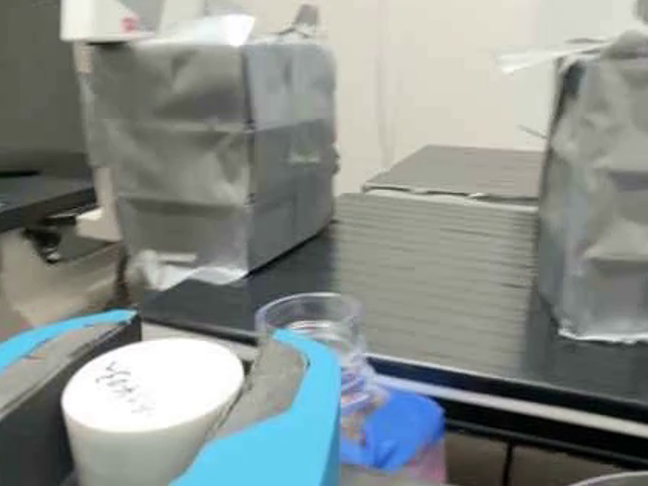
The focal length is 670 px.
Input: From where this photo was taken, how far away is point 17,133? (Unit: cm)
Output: 111
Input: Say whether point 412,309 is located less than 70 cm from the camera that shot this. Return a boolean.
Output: true
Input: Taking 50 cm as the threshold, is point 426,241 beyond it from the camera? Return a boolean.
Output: false
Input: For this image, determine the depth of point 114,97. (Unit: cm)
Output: 36
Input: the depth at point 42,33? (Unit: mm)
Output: 1066
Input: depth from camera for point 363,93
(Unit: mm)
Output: 1127
